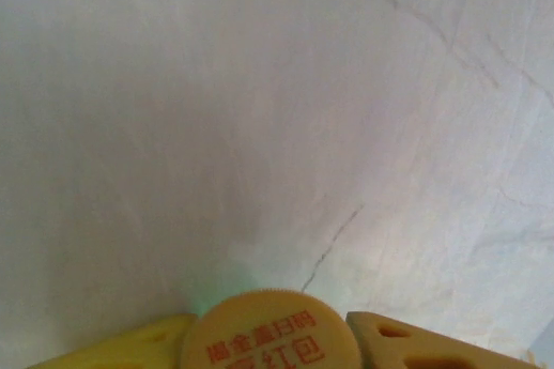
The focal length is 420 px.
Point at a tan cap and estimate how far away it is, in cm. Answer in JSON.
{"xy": [272, 358], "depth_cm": 6.7}
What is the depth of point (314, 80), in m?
0.08
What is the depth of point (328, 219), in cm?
10.0
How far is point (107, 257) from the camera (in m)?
0.07
